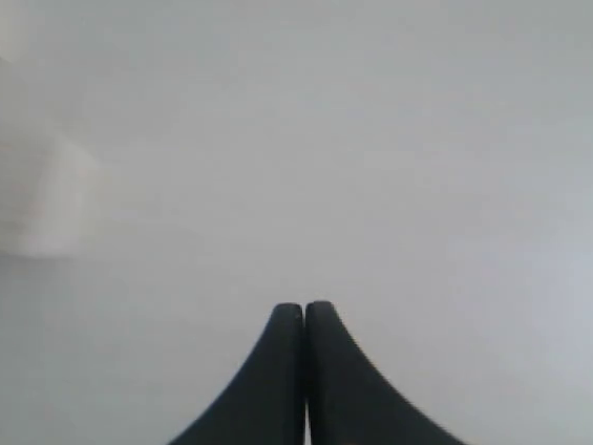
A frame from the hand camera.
What's the depth of pixel (411, 324) in this frame?
(A) 15.5 inches
(B) 6.6 inches
(C) 10.1 inches
(C)
How far is pixel (59, 219) from where the picture was taken?
(A) 8.9 inches
(B) 20.4 inches
(C) 13.5 inches
(A)
If you measured from the camera, how much farther would pixel (56, 61) be than pixel (14, 139)?
(A) 2.0 inches
(B) 0.2 inches
(C) 1.0 inches
(D) 0.5 inches
(A)
What depth does the camera see pixel (473, 163) at?
(A) 10.4 inches
(B) 5.6 inches
(A)
distance camera pixel (214, 199)
(A) 9.7 inches
(B) 14.1 inches
(A)
I'd like the distance from the camera to pixel (122, 203).
(A) 20.7 inches
(B) 14.0 inches
(C) 9.5 inches
(C)
Give an estimate of the distance between pixel (14, 139) and pixel (473, 163).
(A) 4.4 inches
(B) 8.2 inches
(C) 15.3 inches
(D) 28.5 inches
(B)
